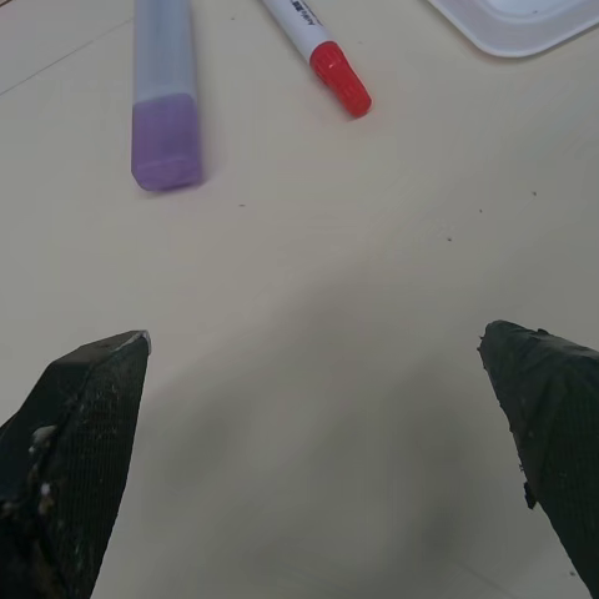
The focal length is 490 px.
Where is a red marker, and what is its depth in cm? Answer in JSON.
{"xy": [342, 71], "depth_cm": 19.4}
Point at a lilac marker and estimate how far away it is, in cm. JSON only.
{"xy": [167, 156], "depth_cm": 18.9}
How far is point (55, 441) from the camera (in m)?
0.06
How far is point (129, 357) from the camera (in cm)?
9.1
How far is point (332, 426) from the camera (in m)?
0.14
